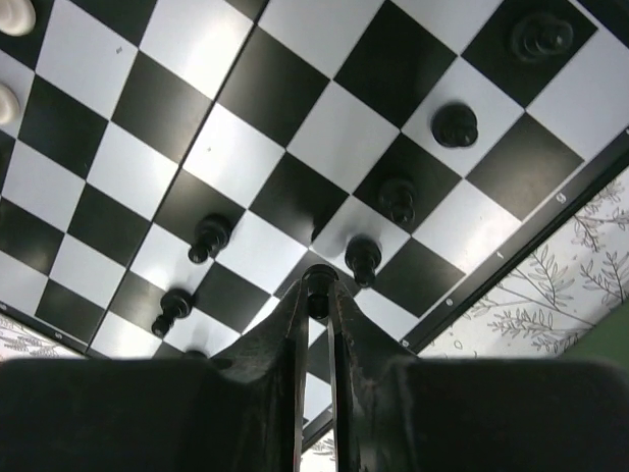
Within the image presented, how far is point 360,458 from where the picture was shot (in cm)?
6.3

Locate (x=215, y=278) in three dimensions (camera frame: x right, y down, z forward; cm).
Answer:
(-4.7, 2.0, 19.0)

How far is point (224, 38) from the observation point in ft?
0.466

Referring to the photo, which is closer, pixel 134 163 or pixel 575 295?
pixel 134 163

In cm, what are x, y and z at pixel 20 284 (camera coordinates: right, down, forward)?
(-15.2, 2.5, 20.6)

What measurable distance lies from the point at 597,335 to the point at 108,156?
0.243m

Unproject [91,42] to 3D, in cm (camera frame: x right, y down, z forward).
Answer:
(-8.2, -7.1, 14.8)

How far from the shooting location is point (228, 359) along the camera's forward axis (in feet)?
0.250

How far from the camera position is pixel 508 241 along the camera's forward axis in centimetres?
16.5

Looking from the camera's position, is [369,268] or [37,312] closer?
[369,268]

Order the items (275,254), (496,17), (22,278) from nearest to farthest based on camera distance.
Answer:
(496,17) < (275,254) < (22,278)

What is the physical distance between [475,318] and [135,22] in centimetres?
19.9

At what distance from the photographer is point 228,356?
0.080 m

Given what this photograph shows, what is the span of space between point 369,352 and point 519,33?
11.3 cm

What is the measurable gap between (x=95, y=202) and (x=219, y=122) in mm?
71

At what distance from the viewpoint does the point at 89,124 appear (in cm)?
16.2

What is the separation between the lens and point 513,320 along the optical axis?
0.664 ft

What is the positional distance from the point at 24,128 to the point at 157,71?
0.216 ft

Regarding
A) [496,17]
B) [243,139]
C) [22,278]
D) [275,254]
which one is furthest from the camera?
[22,278]

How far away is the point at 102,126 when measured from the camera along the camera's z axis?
162 mm

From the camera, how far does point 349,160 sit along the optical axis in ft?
0.515

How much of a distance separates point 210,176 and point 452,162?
3.82 inches
